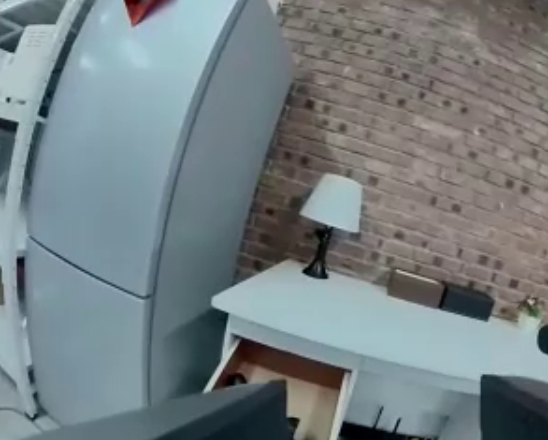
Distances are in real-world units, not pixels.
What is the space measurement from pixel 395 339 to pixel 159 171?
66.4 centimetres

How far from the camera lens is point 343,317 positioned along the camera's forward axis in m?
0.698

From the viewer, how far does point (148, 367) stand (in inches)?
29.35

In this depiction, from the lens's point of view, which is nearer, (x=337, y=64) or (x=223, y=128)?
(x=223, y=128)

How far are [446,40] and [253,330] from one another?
4.433 feet

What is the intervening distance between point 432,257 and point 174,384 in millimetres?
1056

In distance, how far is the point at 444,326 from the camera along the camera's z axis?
0.722 m

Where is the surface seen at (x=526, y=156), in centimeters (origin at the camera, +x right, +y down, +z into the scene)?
(103.1, -31.1, 86.6)

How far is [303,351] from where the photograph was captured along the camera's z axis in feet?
2.033

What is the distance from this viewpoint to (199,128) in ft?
2.339

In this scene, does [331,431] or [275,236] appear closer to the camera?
[331,431]

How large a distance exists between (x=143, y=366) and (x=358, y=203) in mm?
805

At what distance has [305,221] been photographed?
117.9 cm

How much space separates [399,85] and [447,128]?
27.7 cm

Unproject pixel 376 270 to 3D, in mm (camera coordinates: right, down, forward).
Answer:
(404, 205, 1081)

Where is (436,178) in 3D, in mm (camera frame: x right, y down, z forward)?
(634, -181, 1002)

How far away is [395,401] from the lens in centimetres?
98.4

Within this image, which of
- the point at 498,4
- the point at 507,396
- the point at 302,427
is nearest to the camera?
the point at 507,396

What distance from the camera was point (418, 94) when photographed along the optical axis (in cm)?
103.0

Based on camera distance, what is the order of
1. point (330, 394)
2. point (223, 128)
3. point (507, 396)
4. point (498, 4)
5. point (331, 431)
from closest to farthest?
point (507, 396)
point (331, 431)
point (330, 394)
point (223, 128)
point (498, 4)

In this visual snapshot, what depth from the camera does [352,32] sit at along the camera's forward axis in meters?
1.126

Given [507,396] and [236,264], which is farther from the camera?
[236,264]

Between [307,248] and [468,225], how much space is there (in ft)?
2.236
